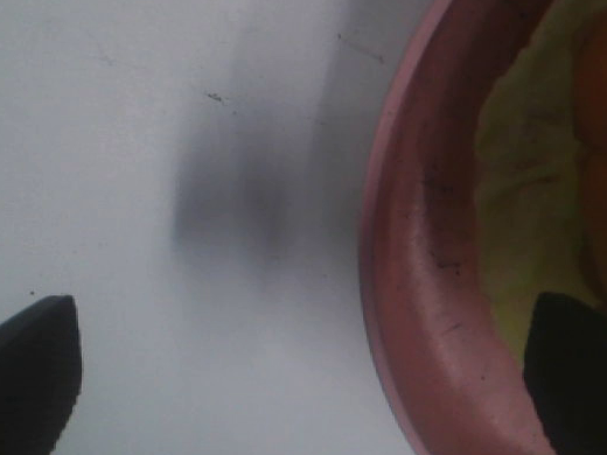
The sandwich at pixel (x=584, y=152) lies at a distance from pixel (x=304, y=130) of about 69mm.
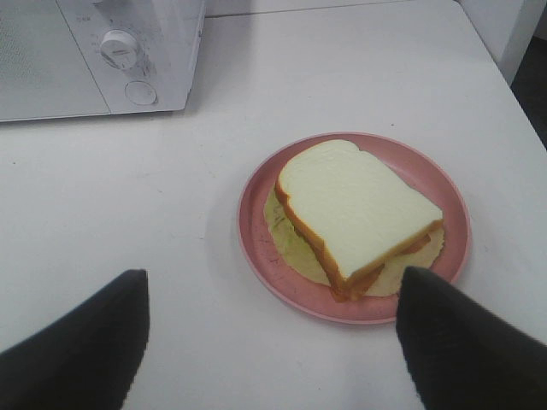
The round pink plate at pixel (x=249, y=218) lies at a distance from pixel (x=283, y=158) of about 75mm.
